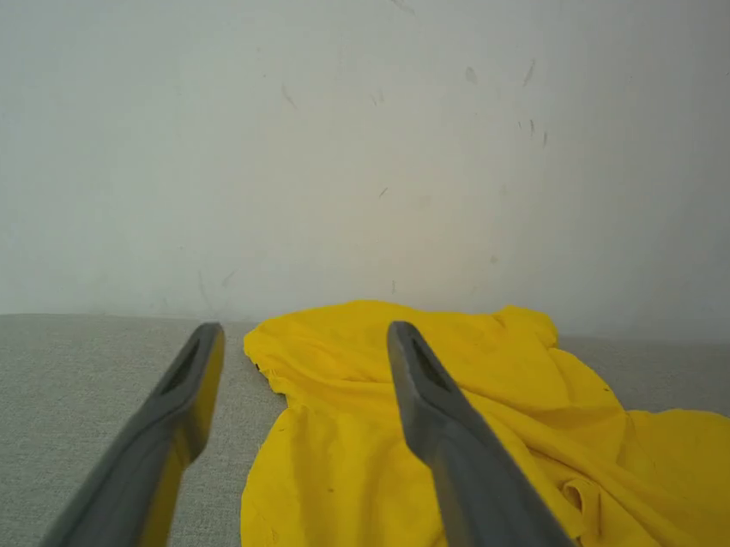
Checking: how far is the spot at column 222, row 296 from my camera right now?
About 0.578 m

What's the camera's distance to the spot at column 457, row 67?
About 0.479 m

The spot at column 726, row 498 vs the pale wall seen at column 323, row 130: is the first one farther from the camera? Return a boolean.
False

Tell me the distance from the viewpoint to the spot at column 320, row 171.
About 0.515 m

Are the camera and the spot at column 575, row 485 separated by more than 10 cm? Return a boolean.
True

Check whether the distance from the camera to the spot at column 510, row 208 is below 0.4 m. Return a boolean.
False

